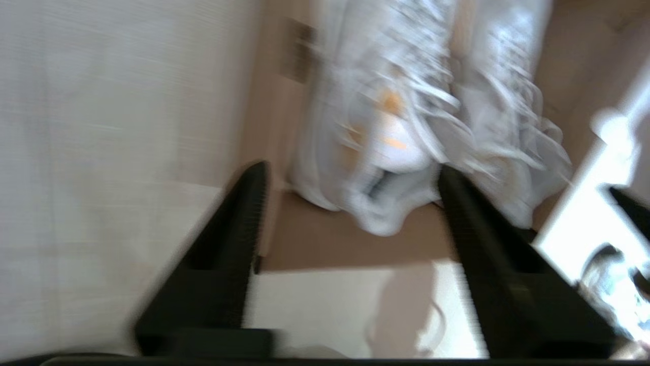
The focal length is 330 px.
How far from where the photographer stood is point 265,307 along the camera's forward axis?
1.420 feet

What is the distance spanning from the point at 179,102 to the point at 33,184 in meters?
0.133

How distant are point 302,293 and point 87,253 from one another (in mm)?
254

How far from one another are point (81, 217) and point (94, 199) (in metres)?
0.021

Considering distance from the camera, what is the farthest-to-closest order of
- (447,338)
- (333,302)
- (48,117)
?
1. (447,338)
2. (333,302)
3. (48,117)

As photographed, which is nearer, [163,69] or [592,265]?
[163,69]

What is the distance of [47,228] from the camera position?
28.6 centimetres

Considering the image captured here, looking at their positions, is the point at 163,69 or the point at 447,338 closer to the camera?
the point at 163,69

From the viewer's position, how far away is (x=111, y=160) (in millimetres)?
285

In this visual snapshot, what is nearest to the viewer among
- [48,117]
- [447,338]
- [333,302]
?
[48,117]

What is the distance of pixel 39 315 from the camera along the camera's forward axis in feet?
1.037

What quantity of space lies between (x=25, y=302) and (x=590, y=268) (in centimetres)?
84.2

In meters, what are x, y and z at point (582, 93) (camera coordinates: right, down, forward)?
(0.230, -0.084, 0.293)

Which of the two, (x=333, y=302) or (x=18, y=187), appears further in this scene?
(x=333, y=302)

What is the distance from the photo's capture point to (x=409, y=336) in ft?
2.009

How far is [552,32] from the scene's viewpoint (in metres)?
0.315

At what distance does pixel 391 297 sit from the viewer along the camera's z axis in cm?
53.7

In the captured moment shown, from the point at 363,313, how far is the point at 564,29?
1.457ft

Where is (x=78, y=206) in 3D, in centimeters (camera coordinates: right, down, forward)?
(-21.8, 1.6, 28.9)

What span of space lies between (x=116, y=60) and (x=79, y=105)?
1.83 inches

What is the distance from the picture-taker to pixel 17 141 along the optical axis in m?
0.252

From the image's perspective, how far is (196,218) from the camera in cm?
34.0

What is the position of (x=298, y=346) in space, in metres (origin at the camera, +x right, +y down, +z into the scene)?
(-0.041, 0.235, 0.487)
